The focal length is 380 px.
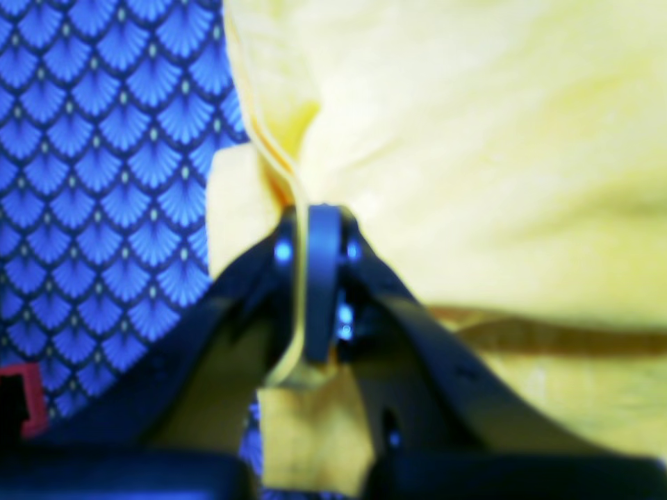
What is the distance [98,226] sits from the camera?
19.5 cm

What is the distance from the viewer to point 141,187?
0.186 metres

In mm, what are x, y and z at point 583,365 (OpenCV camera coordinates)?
(89, 42, 140)

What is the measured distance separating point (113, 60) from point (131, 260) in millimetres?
104

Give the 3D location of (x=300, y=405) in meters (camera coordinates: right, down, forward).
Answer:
(-0.014, 0.067, 0.161)

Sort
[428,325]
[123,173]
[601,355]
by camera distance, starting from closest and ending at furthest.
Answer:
[428,325] → [601,355] → [123,173]

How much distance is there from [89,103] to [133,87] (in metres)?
0.031

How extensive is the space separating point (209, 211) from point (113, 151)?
0.230ft

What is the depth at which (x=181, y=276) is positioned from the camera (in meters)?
0.180

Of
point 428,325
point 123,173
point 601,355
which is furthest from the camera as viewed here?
point 123,173

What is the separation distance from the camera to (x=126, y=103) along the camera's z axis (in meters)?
0.187

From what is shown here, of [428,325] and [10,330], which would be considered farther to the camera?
[10,330]

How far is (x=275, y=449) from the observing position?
0.166 m

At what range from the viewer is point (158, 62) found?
179mm

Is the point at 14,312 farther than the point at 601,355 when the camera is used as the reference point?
Yes

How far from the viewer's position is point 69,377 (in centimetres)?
21.0

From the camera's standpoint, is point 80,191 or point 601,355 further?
point 80,191

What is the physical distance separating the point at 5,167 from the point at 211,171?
0.491 ft

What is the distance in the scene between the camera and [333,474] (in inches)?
6.34

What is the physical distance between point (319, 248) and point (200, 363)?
0.047 metres

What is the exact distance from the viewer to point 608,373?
138 mm

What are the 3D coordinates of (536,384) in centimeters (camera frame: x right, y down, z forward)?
(7.6, 5.0, 14.5)

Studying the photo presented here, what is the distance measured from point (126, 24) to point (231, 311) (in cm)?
18.6
